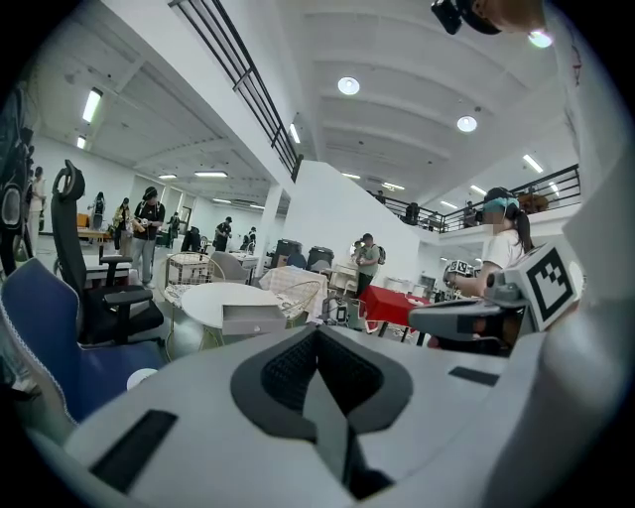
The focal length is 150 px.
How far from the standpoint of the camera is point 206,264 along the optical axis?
194.2 cm

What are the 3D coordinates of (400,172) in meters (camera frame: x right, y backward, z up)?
(4.205, -6.455, 4.118)

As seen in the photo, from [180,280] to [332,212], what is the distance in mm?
3802

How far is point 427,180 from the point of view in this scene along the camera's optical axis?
20.279 feet

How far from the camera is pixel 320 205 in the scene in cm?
425.8

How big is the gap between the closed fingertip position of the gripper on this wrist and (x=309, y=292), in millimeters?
1559

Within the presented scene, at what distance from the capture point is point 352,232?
4.136m

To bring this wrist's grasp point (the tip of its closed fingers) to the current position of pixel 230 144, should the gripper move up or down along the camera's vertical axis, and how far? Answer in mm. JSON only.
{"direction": "up", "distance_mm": 1994}

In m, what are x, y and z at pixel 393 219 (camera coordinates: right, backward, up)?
(2.221, -4.029, 0.986)

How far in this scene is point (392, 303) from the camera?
1.042m

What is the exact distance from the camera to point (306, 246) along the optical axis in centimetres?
425.2

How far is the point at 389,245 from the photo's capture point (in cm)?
402.8

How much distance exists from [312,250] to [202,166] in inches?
157.05

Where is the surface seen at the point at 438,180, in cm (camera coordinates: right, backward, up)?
(600.2, -580.4, 365.4)

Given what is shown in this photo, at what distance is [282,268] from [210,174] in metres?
3.394

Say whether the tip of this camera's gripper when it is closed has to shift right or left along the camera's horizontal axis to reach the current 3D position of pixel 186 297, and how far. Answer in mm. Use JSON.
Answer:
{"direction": "left", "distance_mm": 623}

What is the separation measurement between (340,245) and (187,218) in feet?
23.024

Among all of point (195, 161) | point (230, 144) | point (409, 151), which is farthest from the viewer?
point (409, 151)

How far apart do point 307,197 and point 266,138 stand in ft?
6.692

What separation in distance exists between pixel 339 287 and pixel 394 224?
2387 mm

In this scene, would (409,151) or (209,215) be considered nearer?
(409,151)

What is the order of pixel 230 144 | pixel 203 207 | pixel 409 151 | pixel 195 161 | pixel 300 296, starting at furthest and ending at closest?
pixel 203 207 > pixel 409 151 > pixel 195 161 > pixel 230 144 > pixel 300 296

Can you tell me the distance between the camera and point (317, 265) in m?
3.289

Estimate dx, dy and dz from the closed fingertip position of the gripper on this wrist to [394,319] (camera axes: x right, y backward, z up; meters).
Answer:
(0.572, -0.887, -0.444)

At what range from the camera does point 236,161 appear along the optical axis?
298.8cm

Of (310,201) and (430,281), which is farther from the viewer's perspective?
(430,281)

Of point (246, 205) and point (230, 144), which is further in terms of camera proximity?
point (246, 205)
